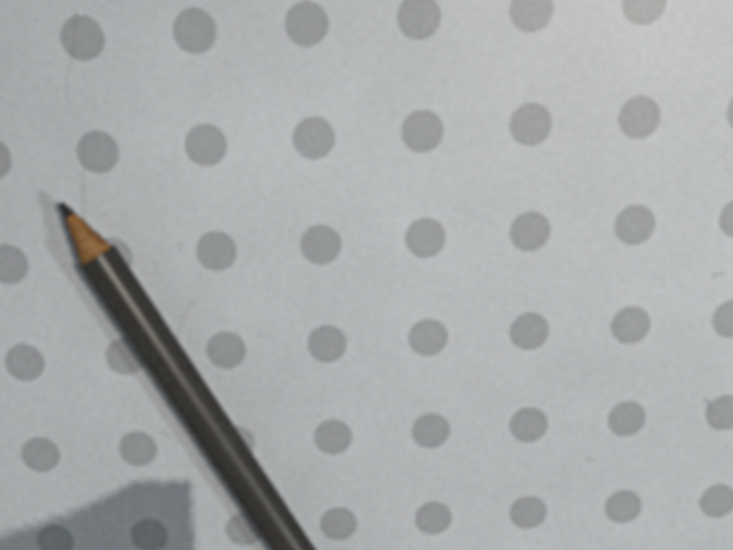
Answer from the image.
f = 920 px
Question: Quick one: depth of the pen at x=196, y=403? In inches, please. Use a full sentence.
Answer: The pen at x=196, y=403 sits 6.5 inches from the camera.

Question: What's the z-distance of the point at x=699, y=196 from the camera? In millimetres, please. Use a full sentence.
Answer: The z-distance from the camera to the point at x=699, y=196 is 169 millimetres.

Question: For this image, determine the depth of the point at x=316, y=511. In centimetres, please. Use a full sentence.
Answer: From the lens, the point at x=316, y=511 is about 18.0 centimetres away.

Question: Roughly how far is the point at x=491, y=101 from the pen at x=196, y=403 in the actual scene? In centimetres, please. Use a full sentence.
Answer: The straight-line distance between the point at x=491, y=101 and the pen at x=196, y=403 is 7.5 centimetres.

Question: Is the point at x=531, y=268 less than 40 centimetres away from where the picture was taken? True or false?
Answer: true

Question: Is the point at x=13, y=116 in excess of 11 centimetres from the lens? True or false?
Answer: true

